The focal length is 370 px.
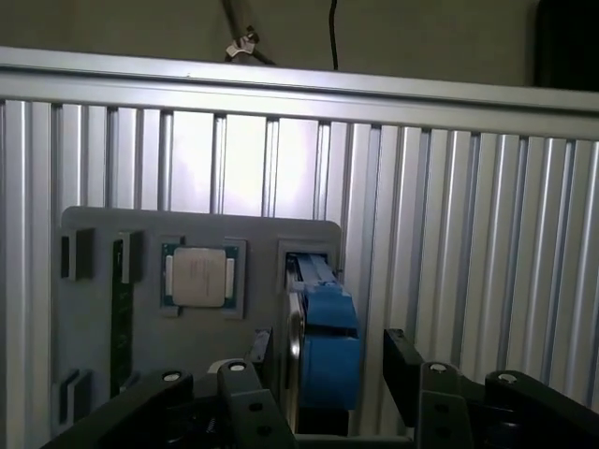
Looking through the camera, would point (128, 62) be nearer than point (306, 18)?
Yes

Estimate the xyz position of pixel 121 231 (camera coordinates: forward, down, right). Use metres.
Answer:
(0.266, 0.002, -0.129)

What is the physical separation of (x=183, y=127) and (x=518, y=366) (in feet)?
1.082

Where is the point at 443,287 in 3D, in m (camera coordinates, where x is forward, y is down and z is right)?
(0.296, 0.047, 0.115)

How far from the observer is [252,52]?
756 millimetres

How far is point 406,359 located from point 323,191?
0.591ft

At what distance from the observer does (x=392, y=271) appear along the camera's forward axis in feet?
0.960

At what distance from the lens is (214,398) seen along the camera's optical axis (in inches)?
3.99

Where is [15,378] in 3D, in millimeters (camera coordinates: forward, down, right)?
(281, 114, -218)

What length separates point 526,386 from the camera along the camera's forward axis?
9.9cm

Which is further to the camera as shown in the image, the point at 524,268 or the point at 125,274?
the point at 524,268

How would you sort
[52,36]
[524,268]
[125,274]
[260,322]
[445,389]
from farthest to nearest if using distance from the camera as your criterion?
1. [52,36]
2. [524,268]
3. [260,322]
4. [125,274]
5. [445,389]

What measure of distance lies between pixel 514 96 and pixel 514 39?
40.29 inches

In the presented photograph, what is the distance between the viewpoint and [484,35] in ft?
3.497

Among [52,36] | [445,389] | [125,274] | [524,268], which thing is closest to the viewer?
[445,389]

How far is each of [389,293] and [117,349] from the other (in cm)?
20.6

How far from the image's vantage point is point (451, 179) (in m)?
0.290

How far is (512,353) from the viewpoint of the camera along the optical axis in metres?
0.305

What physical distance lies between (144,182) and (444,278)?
9.57 inches

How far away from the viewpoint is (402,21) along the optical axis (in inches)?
40.80

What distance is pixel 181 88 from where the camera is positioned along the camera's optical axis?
0.270m

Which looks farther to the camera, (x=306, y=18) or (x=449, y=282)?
(x=306, y=18)

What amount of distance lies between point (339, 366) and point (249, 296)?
15.3 centimetres
